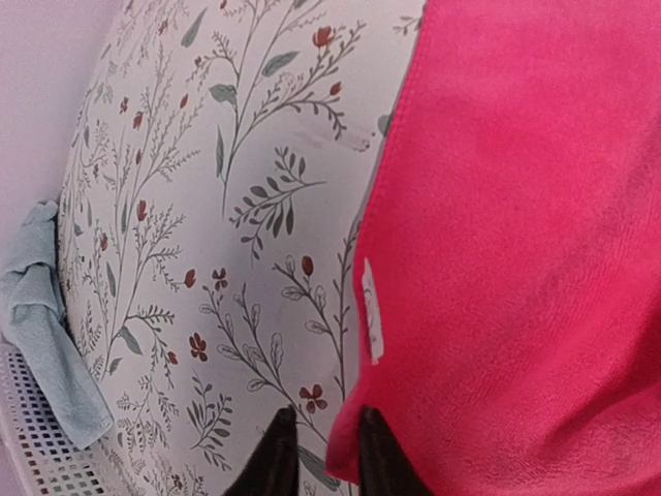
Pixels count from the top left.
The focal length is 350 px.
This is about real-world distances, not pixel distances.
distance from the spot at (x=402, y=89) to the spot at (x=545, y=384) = 4.5in.
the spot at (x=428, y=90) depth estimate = 4.5in.
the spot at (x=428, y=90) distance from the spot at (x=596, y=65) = 2.4in.
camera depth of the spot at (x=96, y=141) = 11.1in.
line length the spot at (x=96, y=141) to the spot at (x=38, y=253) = 6.0in.
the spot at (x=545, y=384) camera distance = 3.6in.
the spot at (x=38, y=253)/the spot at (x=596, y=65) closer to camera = The spot at (x=596, y=65).
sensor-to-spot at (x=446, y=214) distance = 4.4in.
